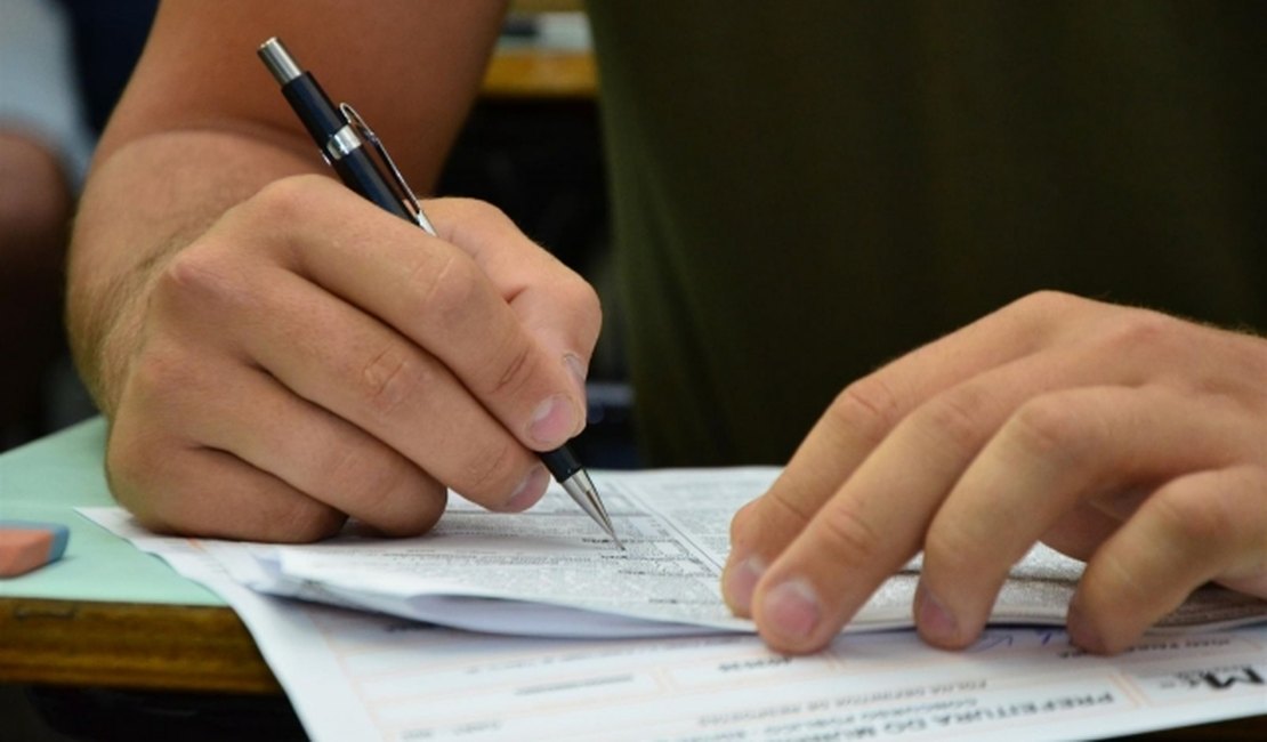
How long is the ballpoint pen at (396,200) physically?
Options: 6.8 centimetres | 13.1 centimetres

13.1 centimetres

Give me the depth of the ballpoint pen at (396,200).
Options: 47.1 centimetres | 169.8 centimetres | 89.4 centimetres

47.1 centimetres

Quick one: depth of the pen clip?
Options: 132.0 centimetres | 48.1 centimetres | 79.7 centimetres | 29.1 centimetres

48.1 centimetres

